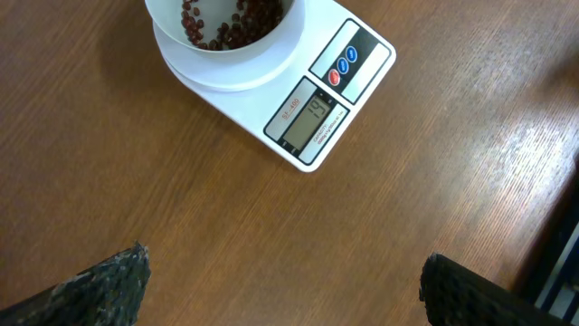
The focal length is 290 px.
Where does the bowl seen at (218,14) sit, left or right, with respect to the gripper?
left
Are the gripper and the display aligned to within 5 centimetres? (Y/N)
Y
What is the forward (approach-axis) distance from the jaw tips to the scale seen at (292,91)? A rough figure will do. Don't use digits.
twenty-one centimetres
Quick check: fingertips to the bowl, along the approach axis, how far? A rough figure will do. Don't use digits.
twenty-three centimetres
